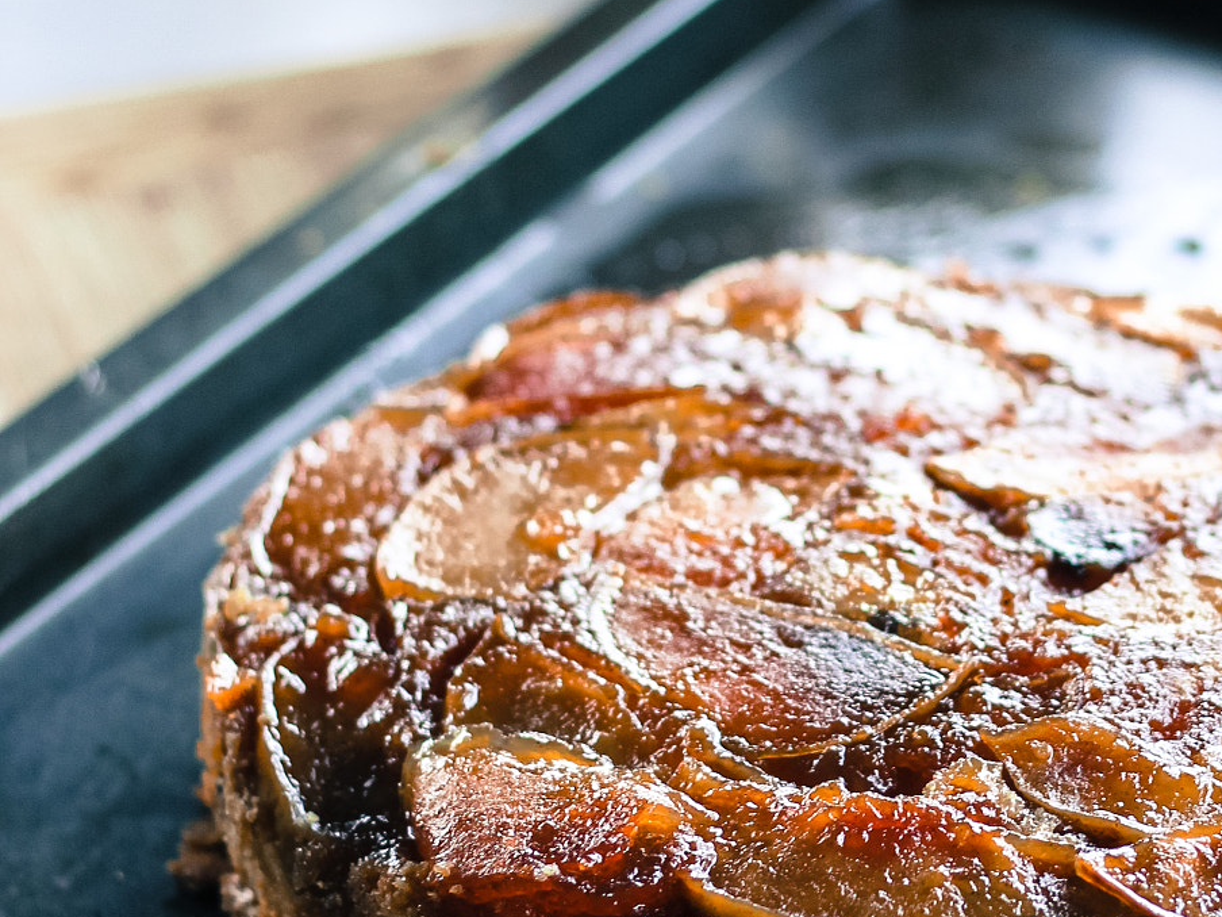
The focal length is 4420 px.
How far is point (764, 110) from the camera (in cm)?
80.5
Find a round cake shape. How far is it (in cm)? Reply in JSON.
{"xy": [933, 729], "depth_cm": 63.0}
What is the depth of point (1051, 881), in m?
0.616
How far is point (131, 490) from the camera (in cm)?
71.6
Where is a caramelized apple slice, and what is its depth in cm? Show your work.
Position in the image: (592, 497)
Edges: (377, 557), (809, 447)
Apparent size = sqrt((809 - 377)**2 + (557 - 447)**2) = 446 px
True size ~ 6.8 cm
Depth = focal length * true size / apparent size = 4420 * 6.8 / 446 = 67.4 cm
